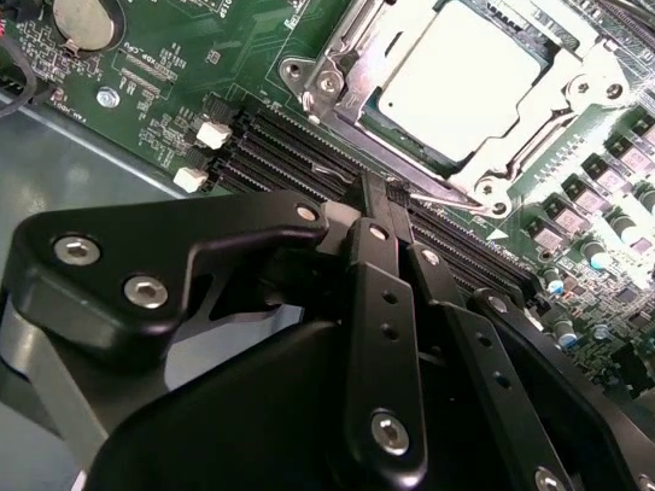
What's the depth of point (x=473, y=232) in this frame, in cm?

19.3 cm.

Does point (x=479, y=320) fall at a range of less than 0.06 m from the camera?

No.

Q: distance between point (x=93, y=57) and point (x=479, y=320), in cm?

15.5 cm.

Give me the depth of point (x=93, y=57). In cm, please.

16.6 cm.

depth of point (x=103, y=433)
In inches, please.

2.5 in.

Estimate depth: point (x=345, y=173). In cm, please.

18.2 cm.

